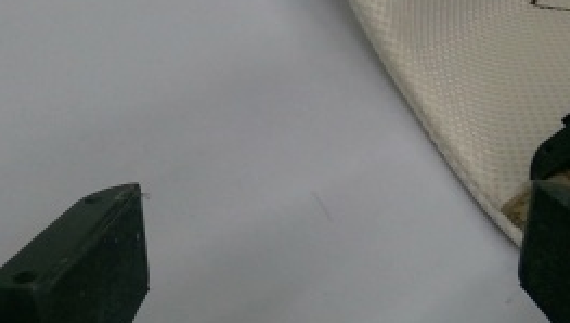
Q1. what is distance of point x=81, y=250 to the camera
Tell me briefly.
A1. Roughly 2.9 inches from the viewpoint.

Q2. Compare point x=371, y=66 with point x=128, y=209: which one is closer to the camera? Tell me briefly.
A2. It's point x=128, y=209.

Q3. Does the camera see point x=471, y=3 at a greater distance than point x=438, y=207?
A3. yep

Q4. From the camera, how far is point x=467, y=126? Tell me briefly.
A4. The depth is 7.9 inches.

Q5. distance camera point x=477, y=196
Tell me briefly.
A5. Roughly 7.2 inches from the viewpoint.

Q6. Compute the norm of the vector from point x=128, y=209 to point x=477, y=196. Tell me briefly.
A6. I get 5.5 inches.

